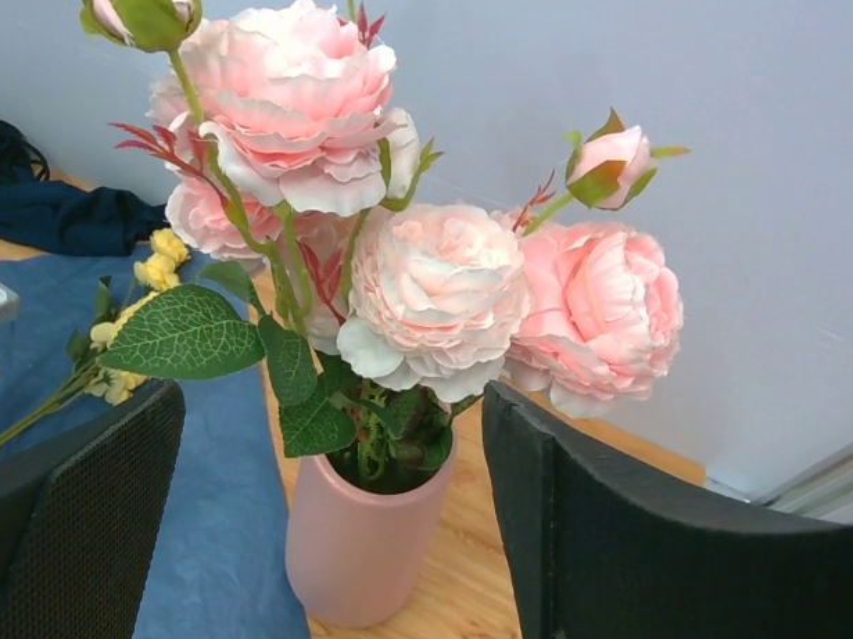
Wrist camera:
Question: Say how far the tool tip is from the vase at column 359, row 531.
Answer: 231 millimetres away.

